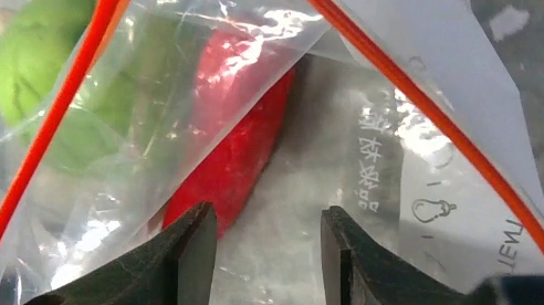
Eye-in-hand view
[request] How far away from the fingertips is the red chili pepper? Roughly is fine. Reply in plain English.
[reply] 5 cm.
